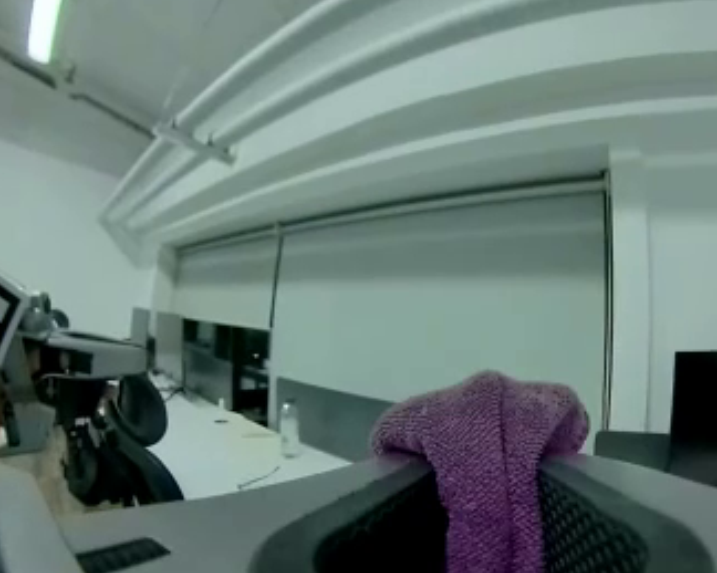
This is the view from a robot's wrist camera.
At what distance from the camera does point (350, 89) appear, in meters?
1.378 meters
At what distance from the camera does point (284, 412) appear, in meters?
1.205 meters
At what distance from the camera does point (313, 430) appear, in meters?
1.278 meters
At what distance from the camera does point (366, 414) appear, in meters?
1.107 meters
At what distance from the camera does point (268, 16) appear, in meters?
2.085 meters
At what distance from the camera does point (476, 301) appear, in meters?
1.166 meters
